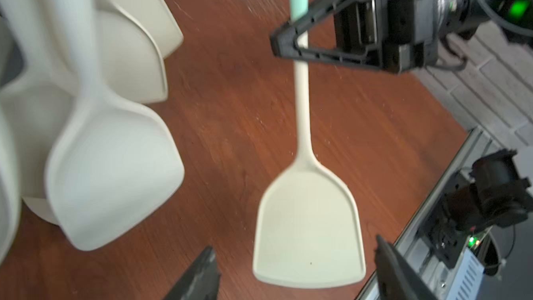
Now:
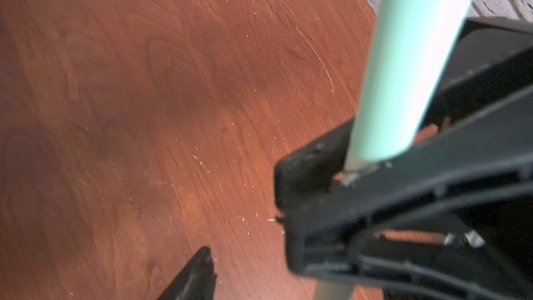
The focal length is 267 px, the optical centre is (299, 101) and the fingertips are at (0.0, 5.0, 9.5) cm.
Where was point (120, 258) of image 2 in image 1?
[227, 168]
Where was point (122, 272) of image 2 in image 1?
[230, 175]
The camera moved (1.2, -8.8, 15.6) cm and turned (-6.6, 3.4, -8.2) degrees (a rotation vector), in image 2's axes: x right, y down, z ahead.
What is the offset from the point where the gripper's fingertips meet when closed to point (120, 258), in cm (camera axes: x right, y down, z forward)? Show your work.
In image 1: (227, 168)
Lens distortion: small
With the camera's turn undone = (227, 168) rotated by (6.6, -3.4, 8.2) degrees = (205, 125)
Shift in y = 125 − 258 = -133 px
Pixels from centre = 125 − 101 = 24 px
Depth = (focal length × move down − pixels from centre × move ahead) / shift = (267 × (-8.8) − 24 × 15.6) / (-133) = (-2349.6 − 374.4) / (-133) = -2724 / (-133) = 20.5 cm
Right of the camera ≈ -13.8 cm
Down from the camera ≈ 11.3 cm
From the fingertips = (right, down, depth) − fingertips = (-13.8, 11.3, 20.5) − (0.0, 5.0, 9.5) = (-13.8, 6.3, 11.0) cm
Between the fingers? no
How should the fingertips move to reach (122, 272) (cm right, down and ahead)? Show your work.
In image 1: (230, 175)
Lens distortion: small
With the camera's turn undone = (230, 175) rotated by (6.6, -3.4, 8.2) degrees = (207, 132)
Shift in y = 132 − 272 = -140 px
Pixels from centre = 132 − 101 = 31 px
Depth = (focal length × move down − pixels from centre × move ahead) / shift = (267 × (-8.8) − 31 × 15.6) / (-140) = (-2349.6 − 483.6) / (-140) = -2833.2 / (-140) = 20.2 cm
Right of the camera ≈ -13.4 cm
Down from the camera ≈ 12.1 cm
From the fingertips = (right, down, depth) − fingertips = (-13.4, 12.1, 20.2) − (0.0, 5.0, 9.5) = (-13.4, 7.1, 10.7) cm
Between the fingers? no
